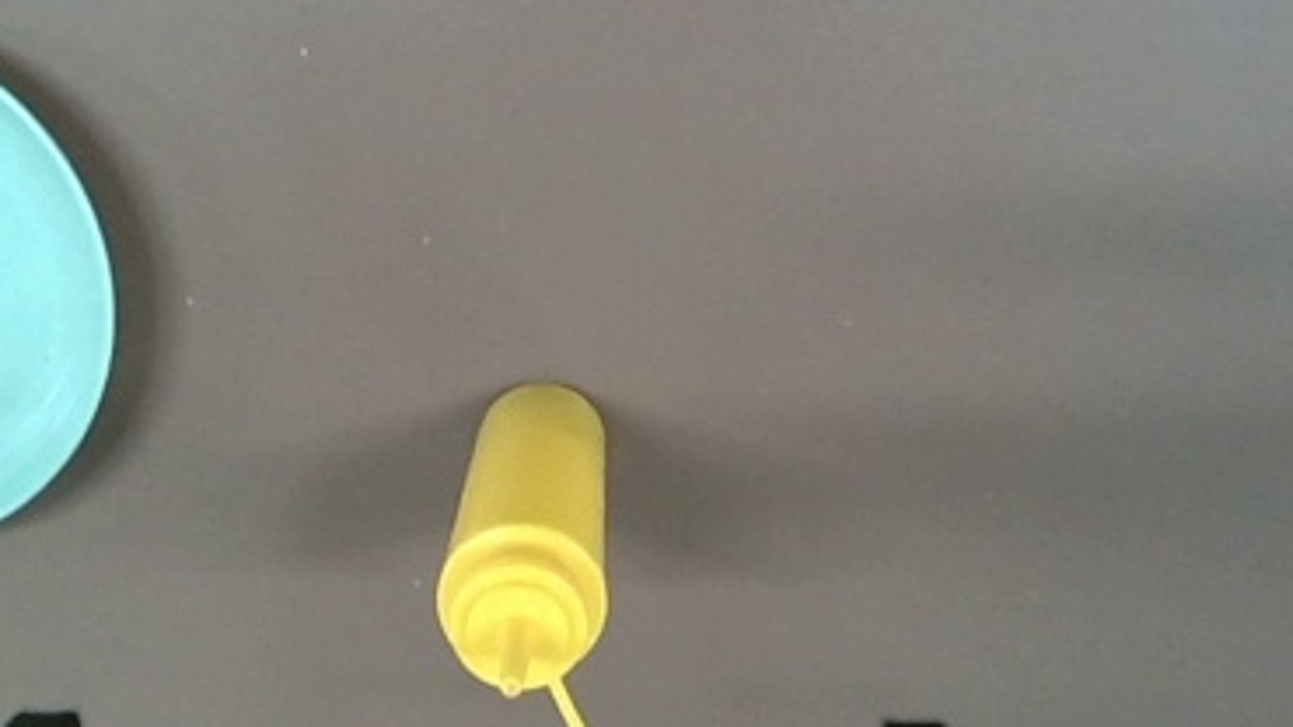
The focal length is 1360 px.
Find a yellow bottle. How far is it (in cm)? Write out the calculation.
Location: (522, 599)
Edge pixels: (444, 629), (607, 606)
Span in pixels = √((607 - 444)² + (629 - 606)²) = 165 px
Real span ≈ 4.5 cm
Distance from the camera = focal length · real span / span in pixels = 1360 · 4.5 / 165 = 37.1 cm
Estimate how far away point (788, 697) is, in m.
0.534
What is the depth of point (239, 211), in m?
0.493
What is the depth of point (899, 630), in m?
0.526
